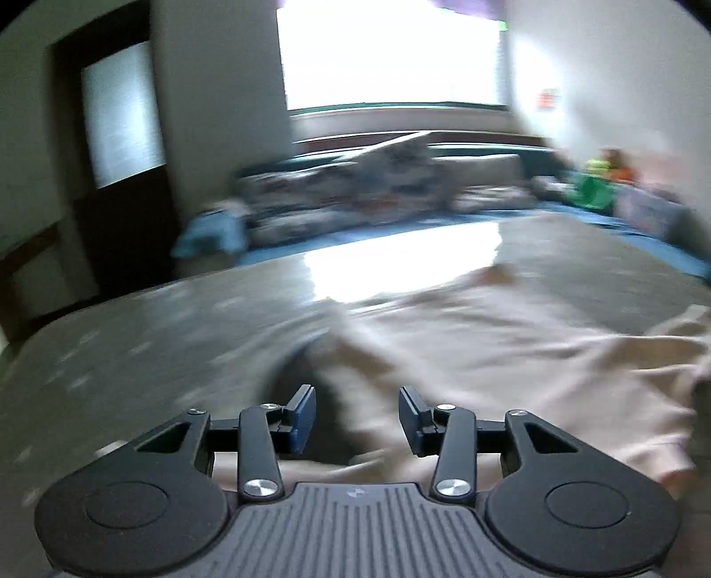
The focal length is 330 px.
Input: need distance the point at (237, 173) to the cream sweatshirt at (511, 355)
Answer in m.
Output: About 1.9 m, straight-line.
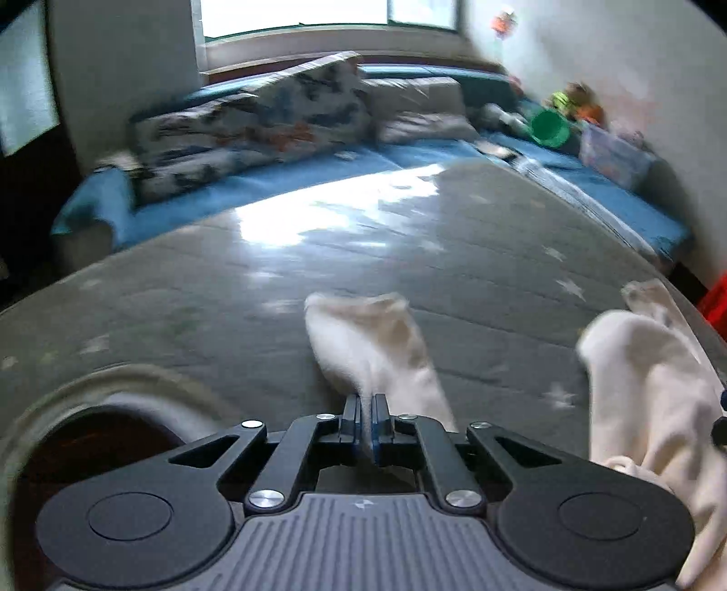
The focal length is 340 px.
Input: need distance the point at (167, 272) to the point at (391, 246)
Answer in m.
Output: About 0.2 m, straight-line.
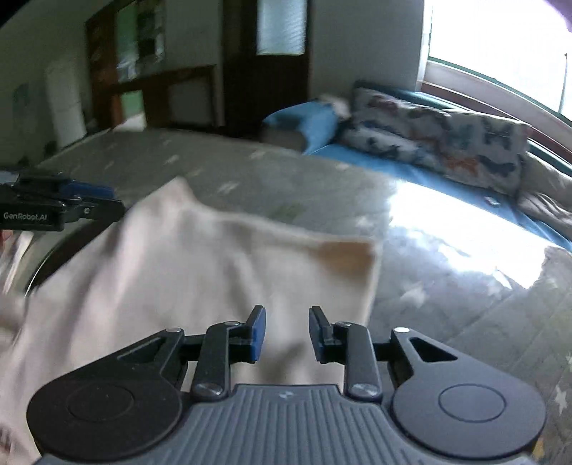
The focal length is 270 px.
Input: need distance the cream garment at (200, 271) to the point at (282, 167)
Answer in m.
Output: About 0.2 m, straight-line.
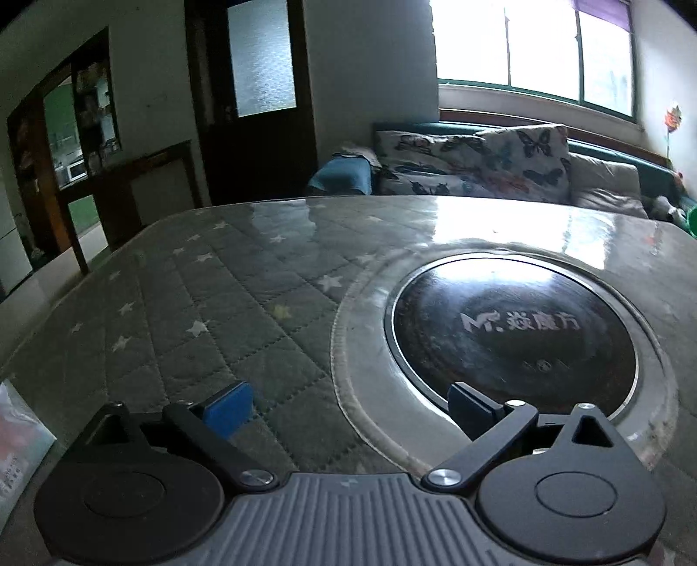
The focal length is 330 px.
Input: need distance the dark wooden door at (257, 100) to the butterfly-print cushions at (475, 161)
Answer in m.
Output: About 1.6 m, straight-line.
